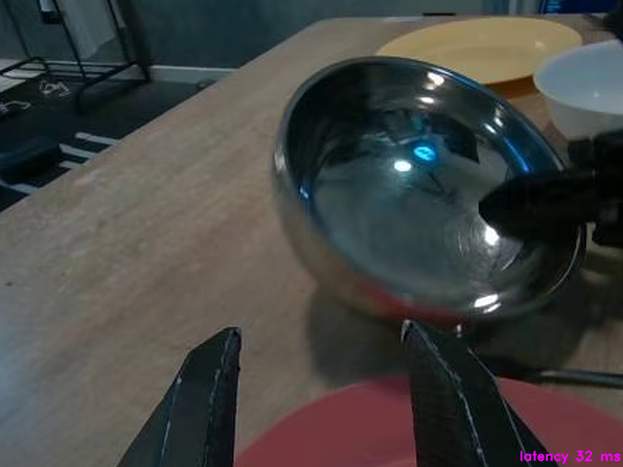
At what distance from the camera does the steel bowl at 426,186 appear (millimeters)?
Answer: 323 millimeters
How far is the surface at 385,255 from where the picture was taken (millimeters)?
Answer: 295 millimeters
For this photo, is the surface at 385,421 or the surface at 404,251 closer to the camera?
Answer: The surface at 385,421
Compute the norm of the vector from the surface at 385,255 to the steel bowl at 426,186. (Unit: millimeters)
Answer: 53 millimeters
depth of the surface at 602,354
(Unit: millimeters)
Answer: 278 millimeters
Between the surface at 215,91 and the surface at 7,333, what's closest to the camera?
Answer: The surface at 7,333
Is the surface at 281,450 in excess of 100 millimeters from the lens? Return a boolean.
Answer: True
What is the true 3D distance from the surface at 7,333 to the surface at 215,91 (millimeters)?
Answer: 427 millimeters
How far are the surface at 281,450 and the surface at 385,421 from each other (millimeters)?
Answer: 45 millimeters
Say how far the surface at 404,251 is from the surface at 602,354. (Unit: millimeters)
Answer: 103 millimeters
